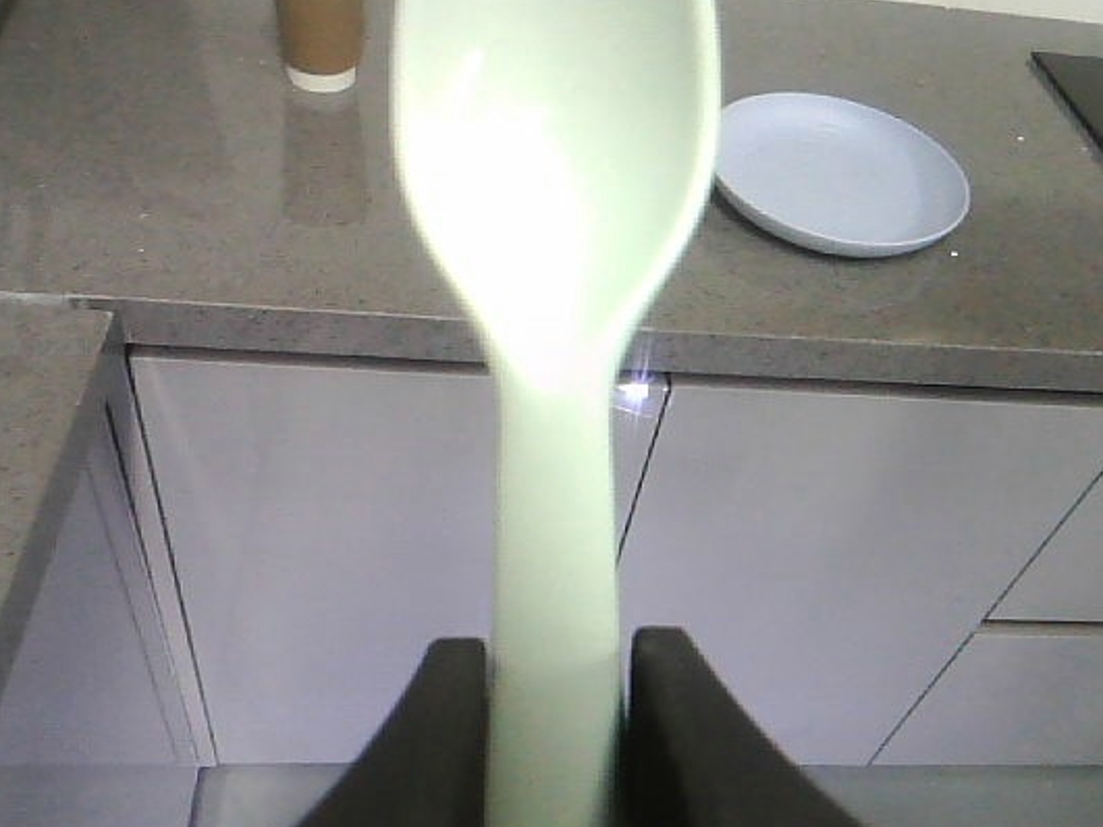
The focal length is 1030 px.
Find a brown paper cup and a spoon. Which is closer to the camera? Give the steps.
Brown paper cup: pixel (314, 46), depth ≈ 87.1 cm
Spoon: pixel (555, 113), depth ≈ 14.7 cm
Compare the depths: 14.7 < 87.1
Answer: spoon
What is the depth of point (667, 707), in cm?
9.7
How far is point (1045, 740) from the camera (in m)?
1.348
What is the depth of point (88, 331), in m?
0.675
